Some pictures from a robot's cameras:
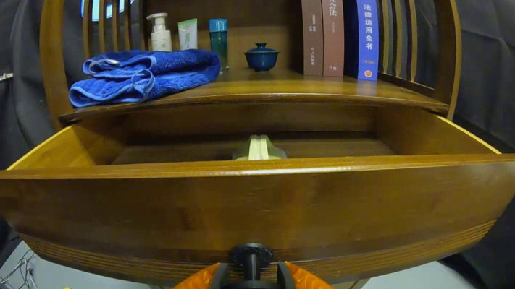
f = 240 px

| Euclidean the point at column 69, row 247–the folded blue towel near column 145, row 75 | 22.5cm |
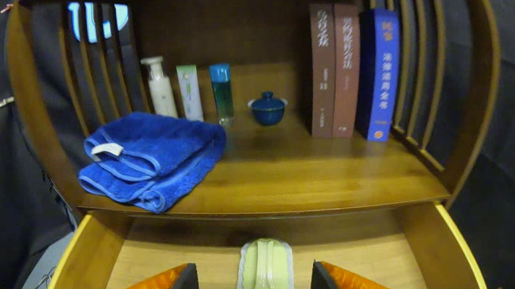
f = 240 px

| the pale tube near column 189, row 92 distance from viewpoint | 43.6cm |
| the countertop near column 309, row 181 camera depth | 29.4cm |
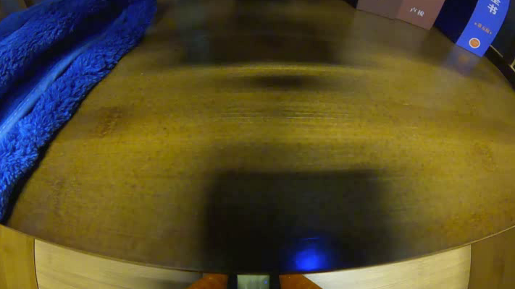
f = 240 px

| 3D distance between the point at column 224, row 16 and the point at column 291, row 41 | 5.5cm |
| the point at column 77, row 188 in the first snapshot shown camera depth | 11.2cm |
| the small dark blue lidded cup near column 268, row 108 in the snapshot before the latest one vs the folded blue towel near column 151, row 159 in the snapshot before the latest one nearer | the folded blue towel |
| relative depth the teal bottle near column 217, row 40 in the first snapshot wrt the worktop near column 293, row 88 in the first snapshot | 16.4cm |
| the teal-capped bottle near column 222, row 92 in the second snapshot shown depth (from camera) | 44.2cm |
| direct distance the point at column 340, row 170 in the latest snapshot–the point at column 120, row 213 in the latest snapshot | 7.9cm |
